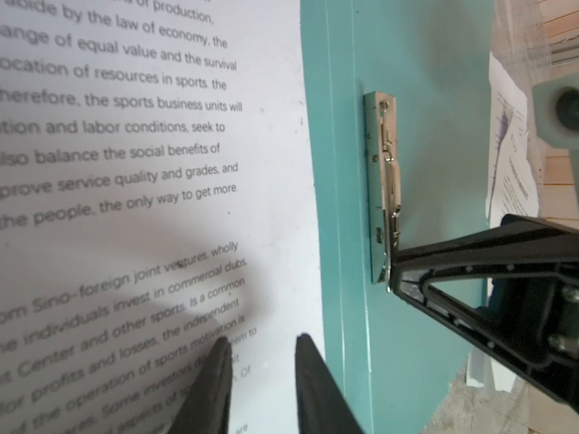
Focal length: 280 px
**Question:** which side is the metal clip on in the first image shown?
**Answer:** Right

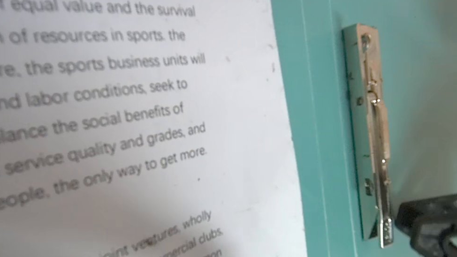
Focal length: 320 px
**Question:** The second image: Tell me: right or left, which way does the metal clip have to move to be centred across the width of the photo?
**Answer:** Left

